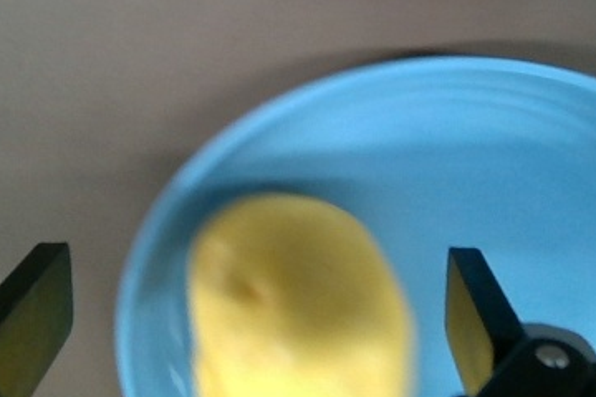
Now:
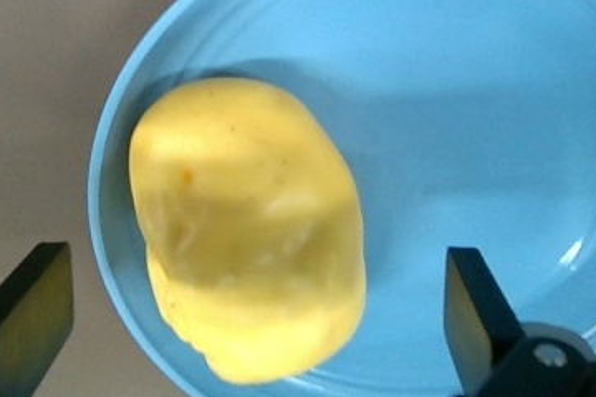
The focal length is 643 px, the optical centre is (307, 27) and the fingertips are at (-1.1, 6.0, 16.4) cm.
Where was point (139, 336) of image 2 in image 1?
out of view
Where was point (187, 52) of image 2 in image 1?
[239, 173]
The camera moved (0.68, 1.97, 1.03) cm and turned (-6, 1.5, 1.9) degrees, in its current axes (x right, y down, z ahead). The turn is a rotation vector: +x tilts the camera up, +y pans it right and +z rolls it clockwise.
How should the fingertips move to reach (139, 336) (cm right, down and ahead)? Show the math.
In image 1: out of view, so can't triangulate
Depth ≈ 20.2 cm
Right of the camera = (x − centre x) × depth / focal length = (139 − 307) × 20.2 / 643 = -5.3 cm
Down from the camera = (y − centre y) × depth / focal length = (336 − 27) × 20.2 / 643 = 9.7 cm
From the fingertips = (right, down, depth) − fingertips = (-5.3, 9.7, 20.2) − (-1.1, 6.0, 16.4) = (-4.2, 3.7, 3.8) cm
Between the fingers? no
